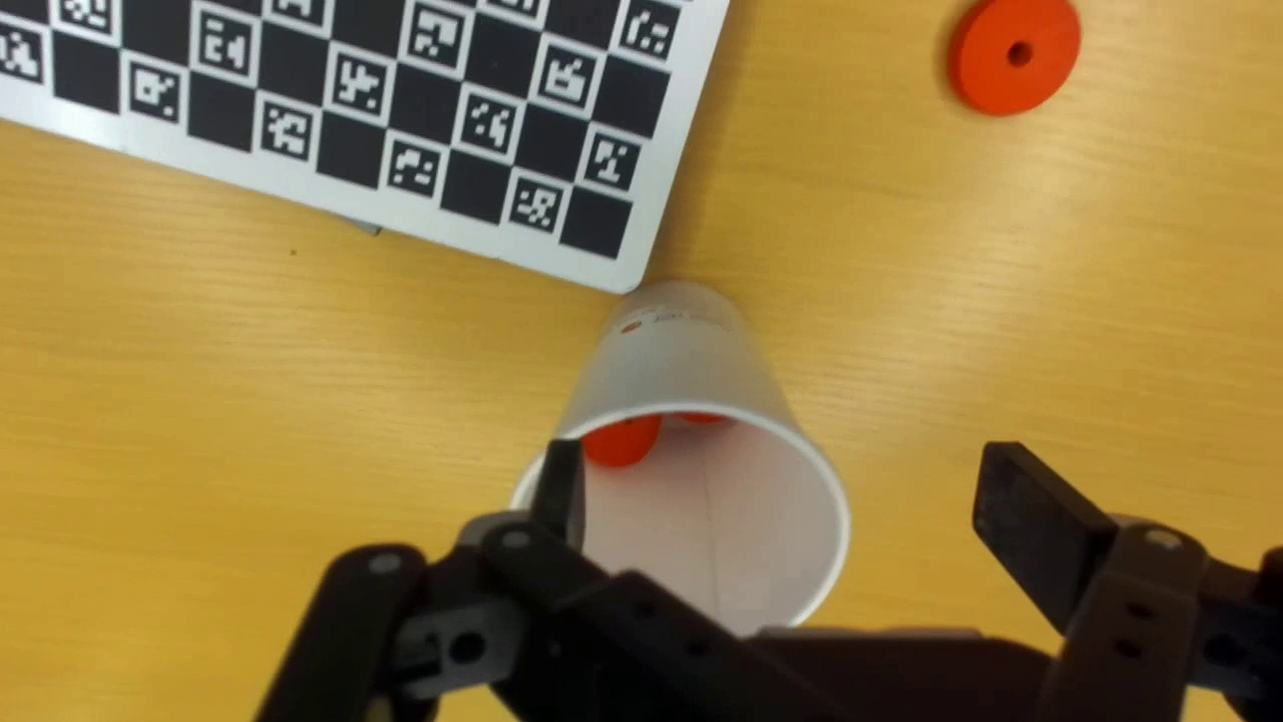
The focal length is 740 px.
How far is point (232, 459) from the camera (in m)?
0.315
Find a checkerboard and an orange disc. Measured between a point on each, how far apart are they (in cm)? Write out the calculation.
Checkerboard: pixel (469, 121), depth ≈ 22.8 cm
Orange disc: pixel (1017, 38), depth ≈ 22.2 cm
Gap across the image ≈ 16.8 cm
Depth gap = 22.8 - 22.2 = 0.6 cm
Total distance = √(gap across the image² + depth gap²) = √(16.8² + 0.6²) = 16.8 cm
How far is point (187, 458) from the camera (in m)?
0.315
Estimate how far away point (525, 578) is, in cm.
10.5
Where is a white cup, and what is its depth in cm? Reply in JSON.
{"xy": [719, 517], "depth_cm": 24.7}
